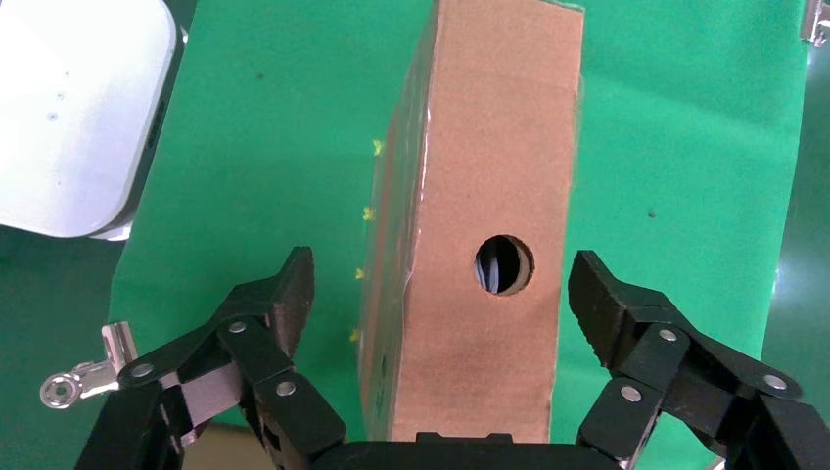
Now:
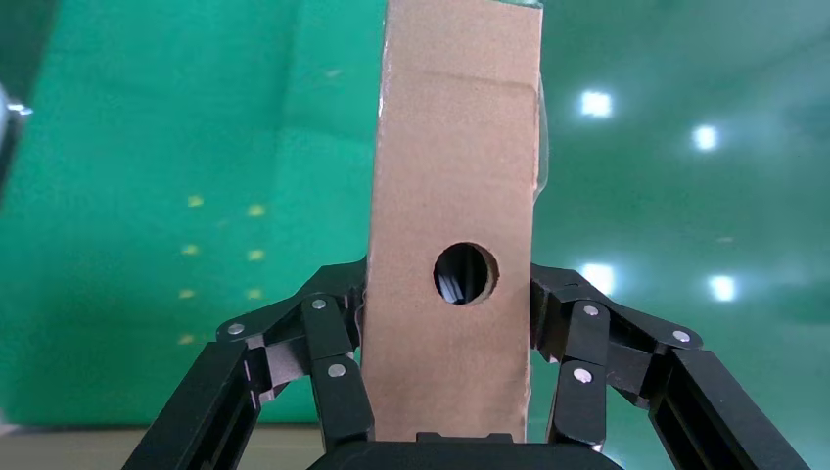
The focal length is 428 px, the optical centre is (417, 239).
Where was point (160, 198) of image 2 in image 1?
[330, 134]
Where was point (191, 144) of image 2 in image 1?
[372, 62]
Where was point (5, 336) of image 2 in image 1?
[151, 296]
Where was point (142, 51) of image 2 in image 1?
out of view
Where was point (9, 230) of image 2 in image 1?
[159, 164]
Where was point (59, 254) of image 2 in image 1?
[210, 199]
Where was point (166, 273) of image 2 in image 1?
[332, 238]
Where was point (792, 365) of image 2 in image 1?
out of view
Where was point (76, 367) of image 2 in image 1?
hidden
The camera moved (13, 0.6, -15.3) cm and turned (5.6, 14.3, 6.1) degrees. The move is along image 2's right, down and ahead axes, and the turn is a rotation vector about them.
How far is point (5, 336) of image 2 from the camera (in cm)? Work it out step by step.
In image 1: (151, 296)
Lens distortion: small
Without the rotation = (151, 296) rotated by (-5.6, -14.3, -6.1) degrees = (-26, 400)
Disparity in y = 400 − 336 = 64 px
Pixels from centre = 400 − 239 = 161 px
Depth = (focal length × move down − pixels from centre × move ahead) / disparity = (428 × 0.6 − 161 × (-15.3)) / 64 = (256.8 − (-2463.3)) / 64 = 2720.1 / 64 = 42.5 cm
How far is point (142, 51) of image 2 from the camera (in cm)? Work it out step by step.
In image 1: out of view, so can't triangulate
Estimated depth ≈ 52.2 cm
